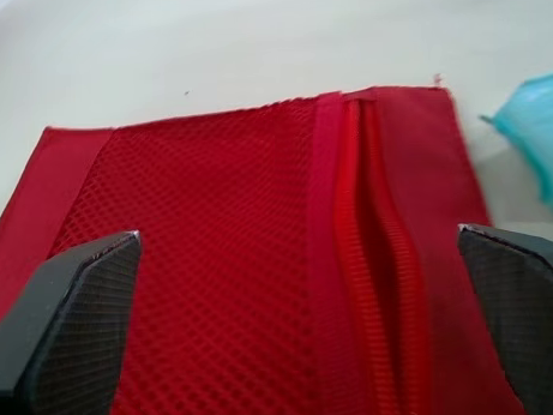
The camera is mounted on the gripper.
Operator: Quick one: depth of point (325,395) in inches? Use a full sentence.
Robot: Point (325,395) is at a depth of 4.3 inches.
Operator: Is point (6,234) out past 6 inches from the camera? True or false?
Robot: True.
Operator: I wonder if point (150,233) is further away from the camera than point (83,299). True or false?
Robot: True.
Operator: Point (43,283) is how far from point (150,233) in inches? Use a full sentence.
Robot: As the crow flies, point (150,233) to point (43,283) is 3.7 inches.
